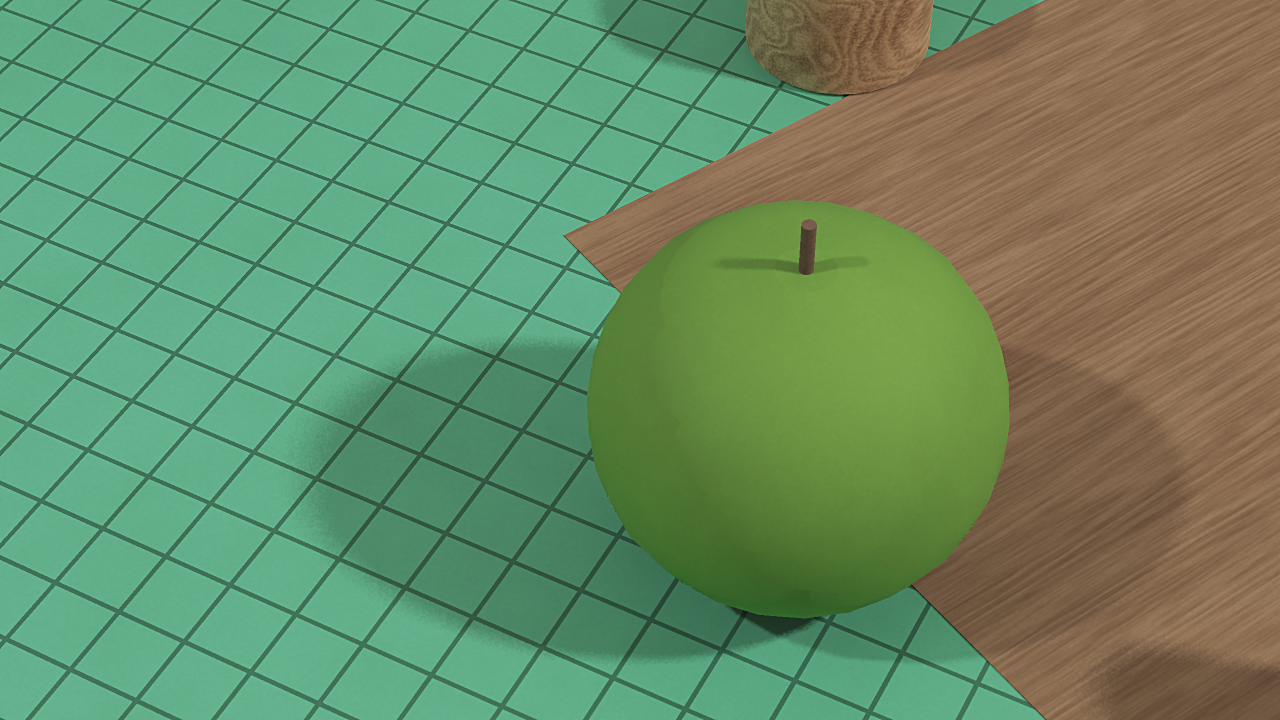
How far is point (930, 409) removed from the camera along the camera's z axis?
376mm

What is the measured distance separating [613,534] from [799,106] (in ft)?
0.414

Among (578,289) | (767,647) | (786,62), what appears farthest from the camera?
(786,62)

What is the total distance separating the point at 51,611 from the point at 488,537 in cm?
7.9

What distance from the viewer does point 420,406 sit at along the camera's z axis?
0.453 m

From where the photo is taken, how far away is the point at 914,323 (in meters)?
0.379

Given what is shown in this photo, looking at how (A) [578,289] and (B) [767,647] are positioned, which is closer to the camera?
(B) [767,647]

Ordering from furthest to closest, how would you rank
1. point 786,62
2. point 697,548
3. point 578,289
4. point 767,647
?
point 786,62
point 578,289
point 767,647
point 697,548

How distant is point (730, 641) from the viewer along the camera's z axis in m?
0.414

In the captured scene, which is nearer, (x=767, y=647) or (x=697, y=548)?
(x=697, y=548)

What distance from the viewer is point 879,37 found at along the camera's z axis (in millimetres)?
504

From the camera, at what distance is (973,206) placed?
0.490m

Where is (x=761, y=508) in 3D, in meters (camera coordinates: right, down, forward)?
(0.019, 0.024, 0.374)

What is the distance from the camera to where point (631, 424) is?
384 millimetres

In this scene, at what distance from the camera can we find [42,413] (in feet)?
1.482

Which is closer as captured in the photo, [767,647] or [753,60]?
[767,647]

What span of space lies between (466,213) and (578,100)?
0.043m

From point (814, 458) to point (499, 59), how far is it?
0.603 ft

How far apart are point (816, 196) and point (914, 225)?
0.022 metres

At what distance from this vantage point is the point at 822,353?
373 mm

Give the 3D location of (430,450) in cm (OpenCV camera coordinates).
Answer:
(-4.0, 1.7, 44.5)

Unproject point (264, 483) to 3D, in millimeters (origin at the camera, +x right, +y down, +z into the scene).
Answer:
(-70, 23, 439)

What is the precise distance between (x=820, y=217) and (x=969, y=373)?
3.7 centimetres
